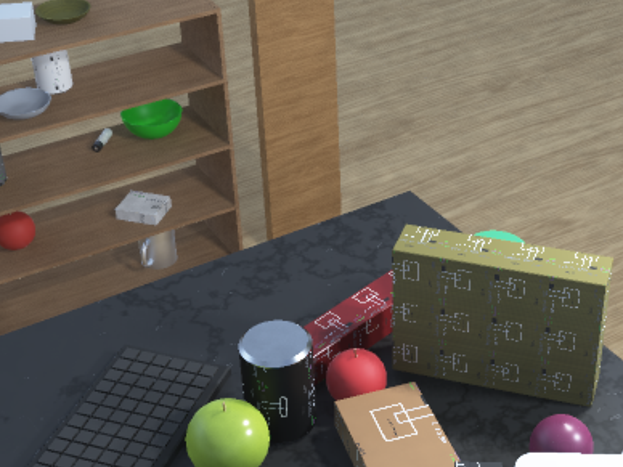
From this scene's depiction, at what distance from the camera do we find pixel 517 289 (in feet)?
4.06

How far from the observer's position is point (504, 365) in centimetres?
129.6

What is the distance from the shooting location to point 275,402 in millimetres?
1230

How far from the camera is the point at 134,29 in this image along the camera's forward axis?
224.9 cm

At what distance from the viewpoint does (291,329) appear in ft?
4.09

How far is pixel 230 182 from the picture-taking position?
2.53 m

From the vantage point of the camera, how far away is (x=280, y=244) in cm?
156.8

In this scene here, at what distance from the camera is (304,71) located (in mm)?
2689

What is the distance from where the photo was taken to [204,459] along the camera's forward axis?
1190 millimetres
